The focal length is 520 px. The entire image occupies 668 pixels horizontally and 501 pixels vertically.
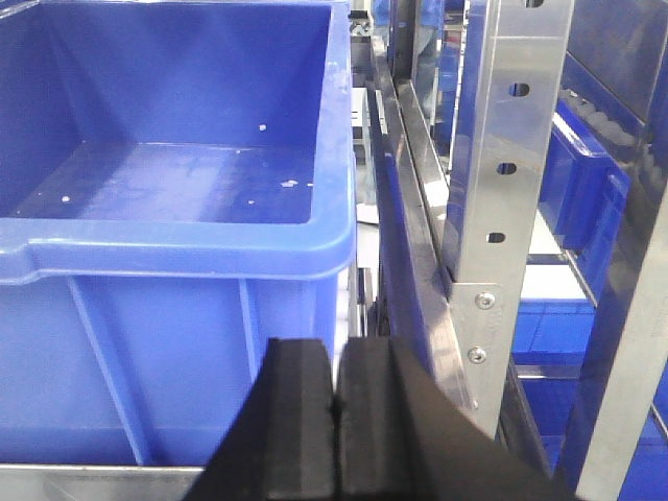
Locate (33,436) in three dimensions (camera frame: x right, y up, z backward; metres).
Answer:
(-0.159, -0.105, -0.270)

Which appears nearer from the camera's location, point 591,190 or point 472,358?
point 472,358

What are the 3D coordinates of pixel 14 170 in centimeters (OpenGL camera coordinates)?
(-32.3, 6.6, -51.3)

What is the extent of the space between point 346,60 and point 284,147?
27.7 centimetres

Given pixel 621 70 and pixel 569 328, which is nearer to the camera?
pixel 621 70

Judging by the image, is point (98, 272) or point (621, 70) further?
point (621, 70)

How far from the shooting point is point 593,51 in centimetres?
42.0

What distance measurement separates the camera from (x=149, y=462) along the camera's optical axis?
273 millimetres

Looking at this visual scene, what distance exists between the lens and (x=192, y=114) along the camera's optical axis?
630 millimetres

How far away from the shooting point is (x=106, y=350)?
22.7cm

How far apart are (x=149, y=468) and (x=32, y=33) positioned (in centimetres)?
48.0

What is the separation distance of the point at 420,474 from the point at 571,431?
44.1 centimetres

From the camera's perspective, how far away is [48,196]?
1.773ft

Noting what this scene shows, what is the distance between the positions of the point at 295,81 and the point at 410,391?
0.557 metres

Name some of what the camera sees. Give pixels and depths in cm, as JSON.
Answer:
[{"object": "shelf", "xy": [502, 157], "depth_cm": 33.2}]

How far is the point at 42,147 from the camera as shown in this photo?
560 millimetres

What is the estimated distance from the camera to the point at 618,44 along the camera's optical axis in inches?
15.01

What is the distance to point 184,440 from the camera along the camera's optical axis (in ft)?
0.888
